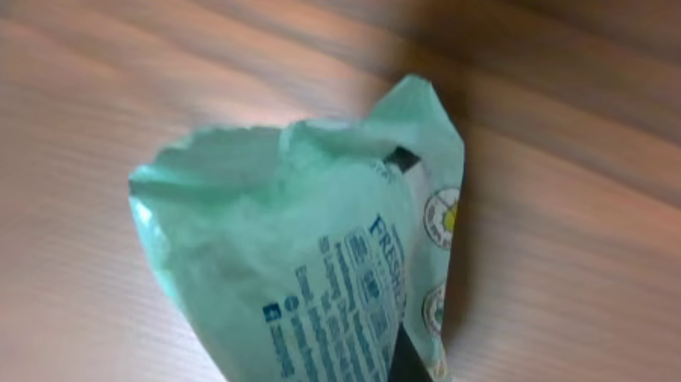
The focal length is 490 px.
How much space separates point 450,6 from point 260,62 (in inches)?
2.16

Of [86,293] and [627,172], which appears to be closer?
[627,172]

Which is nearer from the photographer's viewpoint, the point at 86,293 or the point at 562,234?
the point at 562,234

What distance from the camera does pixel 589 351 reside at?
153 millimetres

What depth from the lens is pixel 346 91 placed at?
0.458ft

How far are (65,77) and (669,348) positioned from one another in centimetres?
20.3

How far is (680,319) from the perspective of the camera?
14.5 cm

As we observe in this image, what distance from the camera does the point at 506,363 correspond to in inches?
6.26

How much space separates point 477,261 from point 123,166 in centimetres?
11.8

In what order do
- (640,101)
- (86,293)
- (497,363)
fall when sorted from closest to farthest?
(640,101) → (497,363) → (86,293)

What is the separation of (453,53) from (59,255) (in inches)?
6.07

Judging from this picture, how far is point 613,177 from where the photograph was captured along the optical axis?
135mm

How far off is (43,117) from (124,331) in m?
0.084

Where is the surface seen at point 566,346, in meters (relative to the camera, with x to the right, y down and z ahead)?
(0.069, 0.047, 0.154)

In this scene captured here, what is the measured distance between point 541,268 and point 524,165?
3.2 cm

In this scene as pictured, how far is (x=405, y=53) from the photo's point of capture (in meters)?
0.134

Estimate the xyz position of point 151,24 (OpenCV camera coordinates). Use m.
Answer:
(-0.057, -0.050, 0.143)

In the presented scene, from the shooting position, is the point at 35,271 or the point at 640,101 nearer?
the point at 640,101

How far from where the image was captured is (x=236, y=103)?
14.6 centimetres

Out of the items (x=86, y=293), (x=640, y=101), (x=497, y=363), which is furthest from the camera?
(x=86, y=293)

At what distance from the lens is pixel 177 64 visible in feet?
0.477

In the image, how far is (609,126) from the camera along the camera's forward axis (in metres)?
0.131

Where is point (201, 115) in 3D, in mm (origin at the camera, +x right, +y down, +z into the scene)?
(-43, -23, 149)
